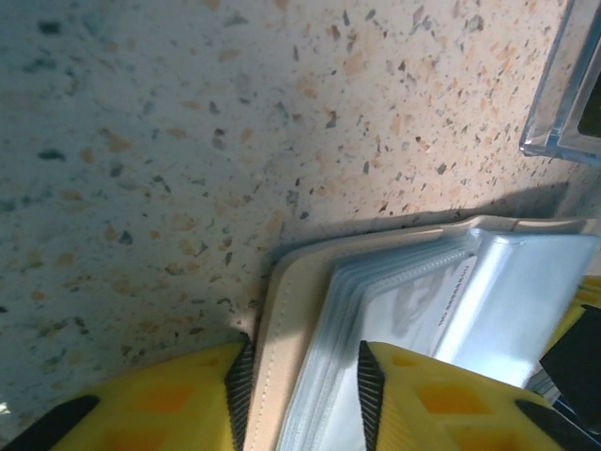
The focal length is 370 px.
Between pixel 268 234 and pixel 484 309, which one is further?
pixel 484 309

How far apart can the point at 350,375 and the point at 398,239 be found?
4.0 cm

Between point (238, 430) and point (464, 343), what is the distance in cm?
10.3

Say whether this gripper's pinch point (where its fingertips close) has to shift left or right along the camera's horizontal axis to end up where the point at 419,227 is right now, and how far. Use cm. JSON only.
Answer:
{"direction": "right", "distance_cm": 3.3}

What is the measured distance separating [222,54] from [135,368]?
6.3cm

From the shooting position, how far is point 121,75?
5.0 centimetres

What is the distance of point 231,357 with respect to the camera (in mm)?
78

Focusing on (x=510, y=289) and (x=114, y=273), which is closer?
(x=114, y=273)

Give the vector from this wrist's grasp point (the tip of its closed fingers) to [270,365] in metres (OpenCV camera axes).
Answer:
(-0.009, 0.001, -0.001)

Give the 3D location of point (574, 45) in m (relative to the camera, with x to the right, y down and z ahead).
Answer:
(0.086, -0.057, 0.114)

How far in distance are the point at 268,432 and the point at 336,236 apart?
62 mm

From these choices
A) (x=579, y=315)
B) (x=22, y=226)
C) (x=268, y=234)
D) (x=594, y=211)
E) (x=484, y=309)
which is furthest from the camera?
(x=594, y=211)

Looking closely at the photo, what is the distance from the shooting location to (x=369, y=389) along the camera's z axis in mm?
77

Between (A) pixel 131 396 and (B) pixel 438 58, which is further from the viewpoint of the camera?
(B) pixel 438 58

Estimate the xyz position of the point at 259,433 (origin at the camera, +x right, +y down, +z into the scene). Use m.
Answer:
(-0.012, 0.060, 0.104)

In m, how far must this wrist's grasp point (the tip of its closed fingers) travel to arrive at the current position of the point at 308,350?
0.002

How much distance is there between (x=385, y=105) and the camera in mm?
80

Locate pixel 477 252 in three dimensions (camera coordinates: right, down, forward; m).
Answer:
(0.059, 0.009, 0.120)

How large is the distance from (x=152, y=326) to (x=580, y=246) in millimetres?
162

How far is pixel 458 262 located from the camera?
109 mm

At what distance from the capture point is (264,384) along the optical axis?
0.094 m

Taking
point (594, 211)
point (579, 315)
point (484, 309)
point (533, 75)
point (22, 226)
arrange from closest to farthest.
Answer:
1. point (22, 226)
2. point (533, 75)
3. point (484, 309)
4. point (579, 315)
5. point (594, 211)

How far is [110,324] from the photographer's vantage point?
0.220 ft

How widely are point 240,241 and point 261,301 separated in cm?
1.9

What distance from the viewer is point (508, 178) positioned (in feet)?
0.432

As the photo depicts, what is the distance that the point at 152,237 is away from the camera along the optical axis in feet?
0.209

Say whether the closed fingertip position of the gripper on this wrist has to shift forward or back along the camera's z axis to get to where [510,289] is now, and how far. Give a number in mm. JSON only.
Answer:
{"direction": "forward", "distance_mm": 44}
